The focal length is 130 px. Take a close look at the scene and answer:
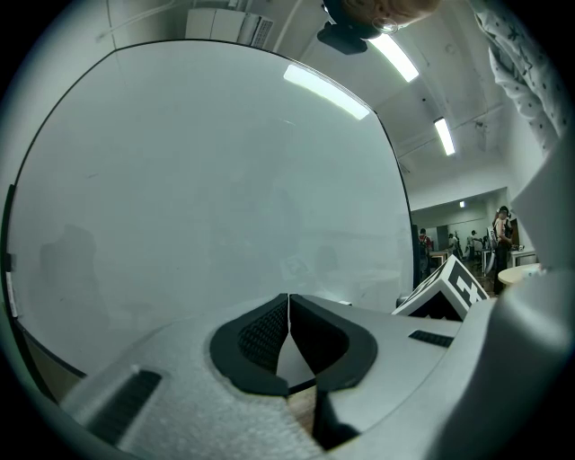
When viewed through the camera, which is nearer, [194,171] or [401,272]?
[194,171]

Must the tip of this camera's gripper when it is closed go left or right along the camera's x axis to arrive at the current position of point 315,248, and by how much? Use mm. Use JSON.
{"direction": "right", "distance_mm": 36}

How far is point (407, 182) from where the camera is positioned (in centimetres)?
320.7

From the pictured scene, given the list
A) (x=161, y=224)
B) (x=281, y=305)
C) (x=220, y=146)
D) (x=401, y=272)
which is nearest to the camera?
(x=281, y=305)

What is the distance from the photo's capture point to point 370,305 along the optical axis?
246 millimetres

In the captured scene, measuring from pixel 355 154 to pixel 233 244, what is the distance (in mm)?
348

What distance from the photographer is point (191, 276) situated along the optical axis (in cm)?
13.4

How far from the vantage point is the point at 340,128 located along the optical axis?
296 mm

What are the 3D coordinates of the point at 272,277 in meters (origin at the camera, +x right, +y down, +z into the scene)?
(-0.019, 0.064, 0.173)

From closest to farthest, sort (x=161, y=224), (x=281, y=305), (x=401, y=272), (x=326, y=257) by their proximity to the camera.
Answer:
(x=281, y=305), (x=161, y=224), (x=326, y=257), (x=401, y=272)

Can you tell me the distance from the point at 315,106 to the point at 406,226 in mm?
458

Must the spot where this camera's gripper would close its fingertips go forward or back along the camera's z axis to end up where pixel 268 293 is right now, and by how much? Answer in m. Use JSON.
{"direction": "forward", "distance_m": 0.057}

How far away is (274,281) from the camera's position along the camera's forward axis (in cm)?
17.3

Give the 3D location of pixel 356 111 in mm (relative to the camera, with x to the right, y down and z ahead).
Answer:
(254, -433, 374)

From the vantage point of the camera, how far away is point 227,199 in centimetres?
16.3

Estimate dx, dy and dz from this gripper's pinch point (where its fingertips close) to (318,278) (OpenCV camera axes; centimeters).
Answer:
(4.1, 2.3, 9.1)

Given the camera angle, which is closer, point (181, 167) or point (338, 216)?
point (181, 167)

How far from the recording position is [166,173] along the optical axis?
13.3 centimetres

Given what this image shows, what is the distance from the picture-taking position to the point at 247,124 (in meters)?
0.19

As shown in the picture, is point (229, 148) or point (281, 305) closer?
point (281, 305)

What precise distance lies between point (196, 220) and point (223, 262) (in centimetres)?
6.0

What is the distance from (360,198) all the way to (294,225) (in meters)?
0.18

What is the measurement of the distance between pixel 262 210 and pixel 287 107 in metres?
0.24

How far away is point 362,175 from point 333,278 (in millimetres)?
251

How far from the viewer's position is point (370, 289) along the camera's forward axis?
0.820ft

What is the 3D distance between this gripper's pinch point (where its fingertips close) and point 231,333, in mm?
68

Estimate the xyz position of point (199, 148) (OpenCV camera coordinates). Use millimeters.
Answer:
(-122, -113, 154)
